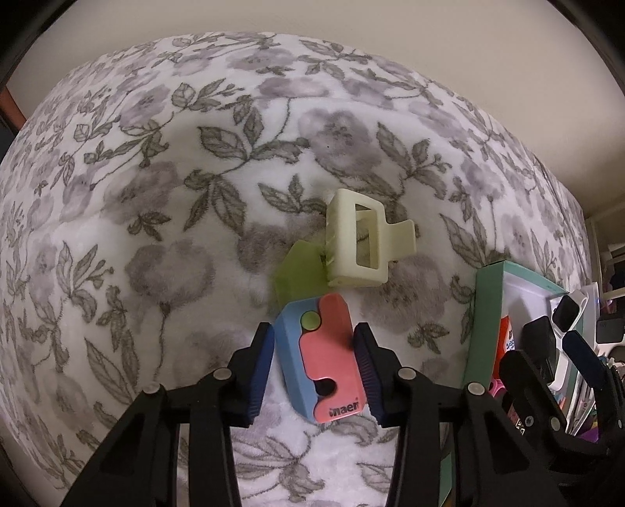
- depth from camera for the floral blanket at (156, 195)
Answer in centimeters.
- 14.1 cm
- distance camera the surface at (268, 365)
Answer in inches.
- 4.0 in
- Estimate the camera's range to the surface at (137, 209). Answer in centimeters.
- 13.7 cm
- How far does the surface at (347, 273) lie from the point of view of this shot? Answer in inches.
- 4.6 in
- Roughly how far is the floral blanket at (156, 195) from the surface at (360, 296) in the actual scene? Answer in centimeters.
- 15.8 cm
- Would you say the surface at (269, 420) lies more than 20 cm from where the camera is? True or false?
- false
